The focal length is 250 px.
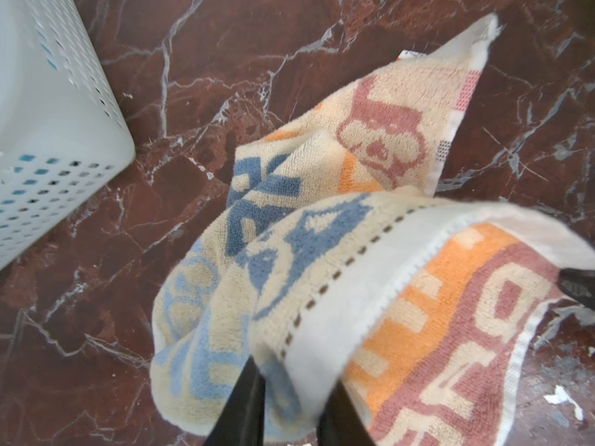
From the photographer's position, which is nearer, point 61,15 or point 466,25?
point 466,25

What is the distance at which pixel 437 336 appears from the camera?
0.11 m

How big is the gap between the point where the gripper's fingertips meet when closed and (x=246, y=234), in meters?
0.07

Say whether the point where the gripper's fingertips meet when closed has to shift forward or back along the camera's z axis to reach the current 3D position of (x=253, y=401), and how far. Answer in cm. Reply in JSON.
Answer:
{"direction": "back", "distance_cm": 2.4}

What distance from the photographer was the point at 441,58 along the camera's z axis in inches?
4.96

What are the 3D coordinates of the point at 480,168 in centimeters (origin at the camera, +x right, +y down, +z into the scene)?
(10.9, -3.0, 15.3)

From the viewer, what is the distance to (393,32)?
0.17m

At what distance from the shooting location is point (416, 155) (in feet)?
0.48

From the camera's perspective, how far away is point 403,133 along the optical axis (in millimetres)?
145

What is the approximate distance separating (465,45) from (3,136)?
21.4cm

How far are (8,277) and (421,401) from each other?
35.4 cm

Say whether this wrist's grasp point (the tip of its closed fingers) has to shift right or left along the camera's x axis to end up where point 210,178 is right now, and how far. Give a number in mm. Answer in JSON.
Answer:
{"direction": "left", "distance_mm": 64}

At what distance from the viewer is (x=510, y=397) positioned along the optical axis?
0.432 ft

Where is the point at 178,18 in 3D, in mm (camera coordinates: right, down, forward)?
(-103, -166, 213)

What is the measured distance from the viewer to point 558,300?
0.14 metres

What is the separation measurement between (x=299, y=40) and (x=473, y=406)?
0.24 meters

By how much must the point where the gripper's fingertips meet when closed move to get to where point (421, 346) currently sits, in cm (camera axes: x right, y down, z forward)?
(5.7, 0.0, 1.7)

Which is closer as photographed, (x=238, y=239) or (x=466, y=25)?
(x=238, y=239)

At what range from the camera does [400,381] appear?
0.11 m

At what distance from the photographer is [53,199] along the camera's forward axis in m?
0.18

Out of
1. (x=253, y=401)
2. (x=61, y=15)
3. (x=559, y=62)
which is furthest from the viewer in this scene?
(x=61, y=15)

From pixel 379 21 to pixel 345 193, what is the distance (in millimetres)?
128

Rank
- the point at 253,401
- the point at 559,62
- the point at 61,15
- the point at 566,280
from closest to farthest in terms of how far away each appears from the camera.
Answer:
the point at 253,401 < the point at 566,280 < the point at 559,62 < the point at 61,15

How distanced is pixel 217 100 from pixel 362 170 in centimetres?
13.5

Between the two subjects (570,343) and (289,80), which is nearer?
(570,343)

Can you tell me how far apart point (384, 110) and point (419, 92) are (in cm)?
1.9

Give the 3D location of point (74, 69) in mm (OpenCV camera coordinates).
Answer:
(-145, -93, 158)
